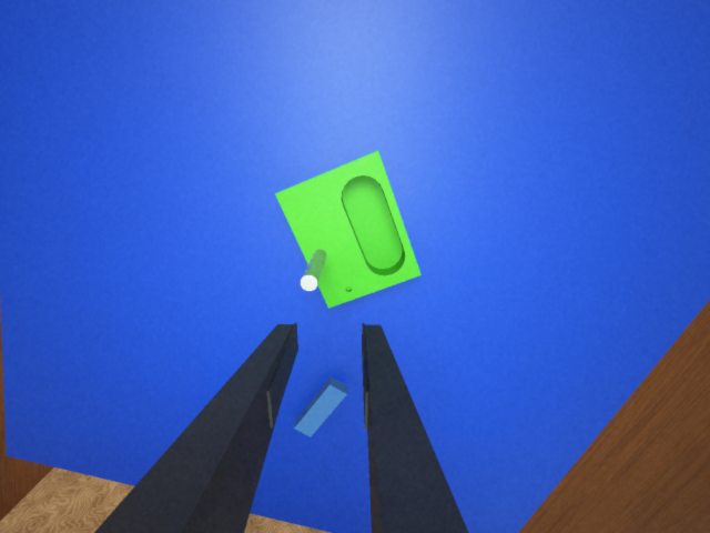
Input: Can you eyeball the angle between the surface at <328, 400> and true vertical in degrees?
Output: 90
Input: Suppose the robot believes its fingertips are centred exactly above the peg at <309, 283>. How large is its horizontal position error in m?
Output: 0.02
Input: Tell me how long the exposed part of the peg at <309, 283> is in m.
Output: 0.06
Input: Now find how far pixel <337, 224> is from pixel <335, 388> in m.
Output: 0.17
